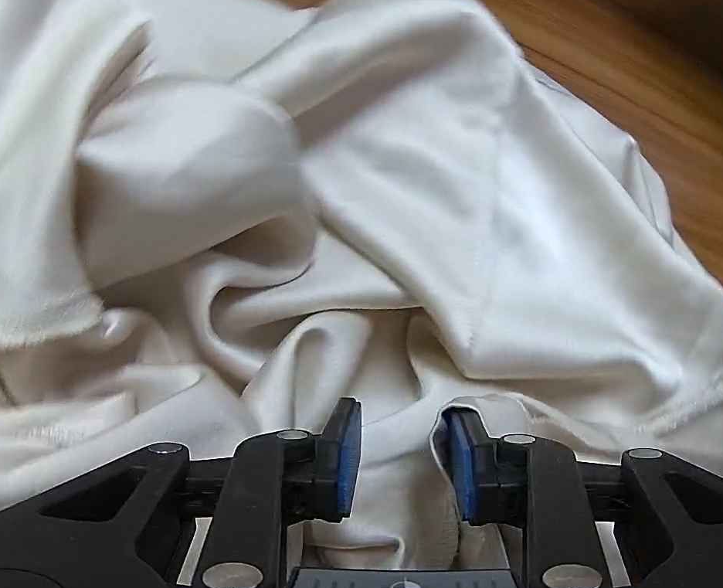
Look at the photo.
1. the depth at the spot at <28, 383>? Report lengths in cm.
15.4 cm.
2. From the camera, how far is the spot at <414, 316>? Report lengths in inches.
8.2 in.
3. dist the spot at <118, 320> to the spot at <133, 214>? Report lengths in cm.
3.4 cm.
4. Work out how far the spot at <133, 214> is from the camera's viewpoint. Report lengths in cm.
15.7 cm.
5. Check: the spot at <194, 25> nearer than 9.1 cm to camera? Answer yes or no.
No.
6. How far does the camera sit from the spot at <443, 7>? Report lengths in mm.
216 mm.
